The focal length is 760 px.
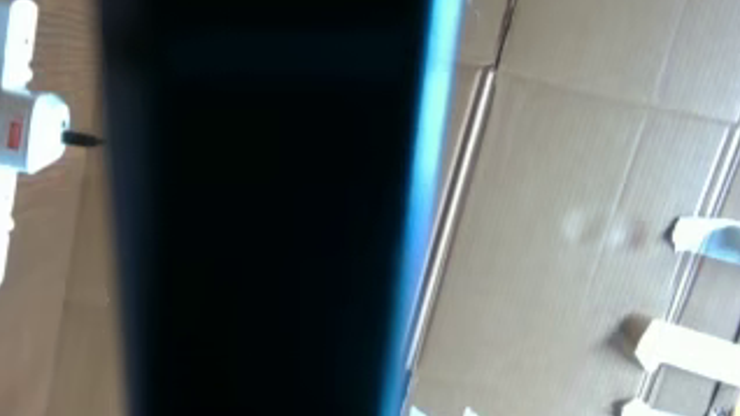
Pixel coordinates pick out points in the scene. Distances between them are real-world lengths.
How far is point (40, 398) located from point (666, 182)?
80.7 cm

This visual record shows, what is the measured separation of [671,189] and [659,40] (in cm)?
18.0

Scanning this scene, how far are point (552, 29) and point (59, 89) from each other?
56.5 centimetres

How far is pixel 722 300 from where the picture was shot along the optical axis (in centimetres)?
102.8

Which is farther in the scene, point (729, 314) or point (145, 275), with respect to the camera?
point (729, 314)

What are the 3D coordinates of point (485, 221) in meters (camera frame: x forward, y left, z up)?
(0.965, -0.137, -0.018)

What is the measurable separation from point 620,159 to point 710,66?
5.71 inches

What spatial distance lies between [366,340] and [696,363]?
109.3 centimetres

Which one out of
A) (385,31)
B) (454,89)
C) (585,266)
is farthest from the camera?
(585,266)

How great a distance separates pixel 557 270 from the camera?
3.250ft

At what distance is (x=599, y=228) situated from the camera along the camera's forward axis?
0.986 meters

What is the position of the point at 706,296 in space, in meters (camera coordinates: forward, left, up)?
(1.024, -0.417, -0.113)

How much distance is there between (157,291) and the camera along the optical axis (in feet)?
0.152

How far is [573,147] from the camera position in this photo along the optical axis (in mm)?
959

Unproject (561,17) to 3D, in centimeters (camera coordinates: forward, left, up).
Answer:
(92.4, -21.6, 22.0)

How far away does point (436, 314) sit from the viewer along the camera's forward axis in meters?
0.982

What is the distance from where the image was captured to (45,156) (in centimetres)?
46.3

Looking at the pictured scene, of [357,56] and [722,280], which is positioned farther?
[722,280]

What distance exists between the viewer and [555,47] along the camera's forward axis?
930mm

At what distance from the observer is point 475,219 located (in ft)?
3.159

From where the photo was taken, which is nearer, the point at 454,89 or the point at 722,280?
the point at 454,89

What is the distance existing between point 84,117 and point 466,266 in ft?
1.624

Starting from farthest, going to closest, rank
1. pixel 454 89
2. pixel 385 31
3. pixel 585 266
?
pixel 585 266 → pixel 454 89 → pixel 385 31
